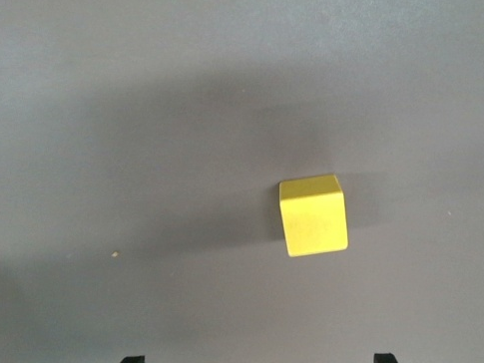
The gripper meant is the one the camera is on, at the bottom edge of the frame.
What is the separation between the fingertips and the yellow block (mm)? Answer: 155 mm
